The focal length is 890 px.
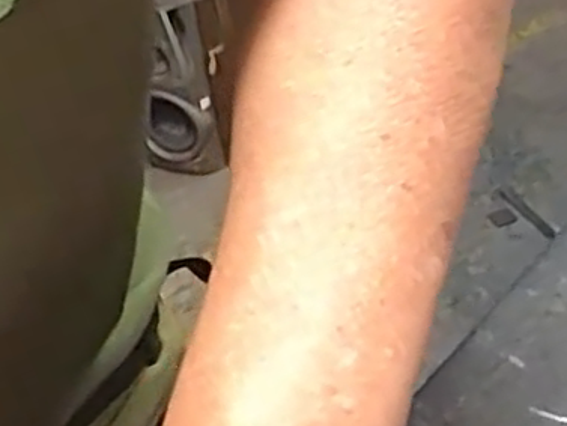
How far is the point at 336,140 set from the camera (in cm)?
22.5

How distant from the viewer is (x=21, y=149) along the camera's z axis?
278 millimetres

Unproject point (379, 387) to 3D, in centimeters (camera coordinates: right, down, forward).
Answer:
(2.2, 4.1, 20.4)

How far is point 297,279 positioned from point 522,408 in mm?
179

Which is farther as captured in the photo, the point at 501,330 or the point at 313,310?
the point at 501,330

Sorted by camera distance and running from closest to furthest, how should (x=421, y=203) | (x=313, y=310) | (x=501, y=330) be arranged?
(x=313, y=310) < (x=421, y=203) < (x=501, y=330)

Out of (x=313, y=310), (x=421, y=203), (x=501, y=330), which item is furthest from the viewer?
(x=501, y=330)

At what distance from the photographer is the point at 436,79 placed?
0.236m

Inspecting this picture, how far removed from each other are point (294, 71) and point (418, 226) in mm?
53

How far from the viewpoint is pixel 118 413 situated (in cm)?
44.3

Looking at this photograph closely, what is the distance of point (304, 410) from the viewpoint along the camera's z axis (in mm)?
194

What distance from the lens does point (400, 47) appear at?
23.5cm

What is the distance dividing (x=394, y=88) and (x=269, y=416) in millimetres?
91

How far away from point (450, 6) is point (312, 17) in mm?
38

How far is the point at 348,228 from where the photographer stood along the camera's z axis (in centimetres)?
21.6

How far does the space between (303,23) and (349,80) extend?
2.4cm

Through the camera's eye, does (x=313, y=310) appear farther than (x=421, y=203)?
No

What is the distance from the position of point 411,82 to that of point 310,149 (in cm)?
3.3

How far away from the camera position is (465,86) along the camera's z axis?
0.240 metres

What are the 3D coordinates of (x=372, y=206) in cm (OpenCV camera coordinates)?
(2.2, -0.2, 21.9)

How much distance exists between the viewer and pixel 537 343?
37.1cm

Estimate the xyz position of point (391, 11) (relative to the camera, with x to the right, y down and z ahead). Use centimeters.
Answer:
(2.9, -5.3, 23.7)
